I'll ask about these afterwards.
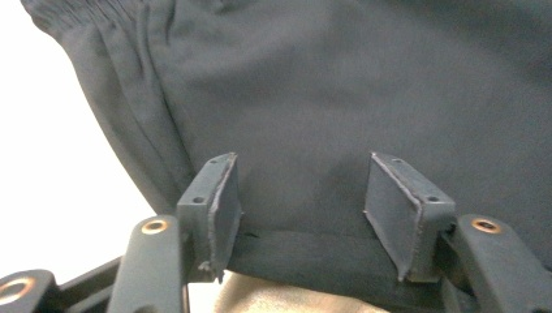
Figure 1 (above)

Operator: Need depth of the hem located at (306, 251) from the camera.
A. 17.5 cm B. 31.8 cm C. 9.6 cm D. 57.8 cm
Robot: C. 9.6 cm
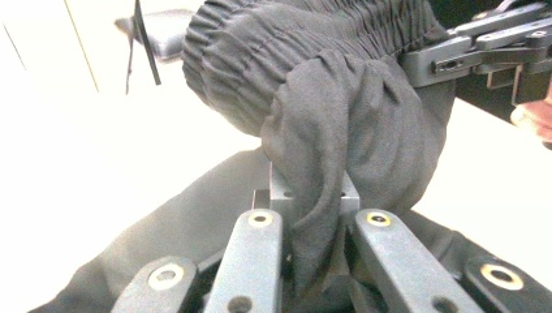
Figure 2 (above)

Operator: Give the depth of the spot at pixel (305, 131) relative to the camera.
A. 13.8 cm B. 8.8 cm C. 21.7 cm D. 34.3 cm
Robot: B. 8.8 cm
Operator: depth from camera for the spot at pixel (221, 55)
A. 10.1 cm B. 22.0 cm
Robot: A. 10.1 cm
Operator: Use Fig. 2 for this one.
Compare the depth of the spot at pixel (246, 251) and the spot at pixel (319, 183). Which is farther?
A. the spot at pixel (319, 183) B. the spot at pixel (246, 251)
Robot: A. the spot at pixel (319, 183)
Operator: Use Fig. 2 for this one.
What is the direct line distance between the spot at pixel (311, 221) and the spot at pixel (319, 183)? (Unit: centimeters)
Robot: 1.2 cm
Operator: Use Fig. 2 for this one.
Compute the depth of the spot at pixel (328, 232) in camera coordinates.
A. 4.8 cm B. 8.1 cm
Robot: B. 8.1 cm
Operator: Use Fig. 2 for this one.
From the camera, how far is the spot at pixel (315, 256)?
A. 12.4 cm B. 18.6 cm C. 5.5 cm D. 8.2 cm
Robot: D. 8.2 cm
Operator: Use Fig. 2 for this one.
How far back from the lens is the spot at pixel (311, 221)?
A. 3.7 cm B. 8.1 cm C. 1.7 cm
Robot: B. 8.1 cm
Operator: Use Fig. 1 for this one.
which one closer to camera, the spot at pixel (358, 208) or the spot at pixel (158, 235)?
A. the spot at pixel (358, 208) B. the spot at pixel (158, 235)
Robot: B. the spot at pixel (158, 235)
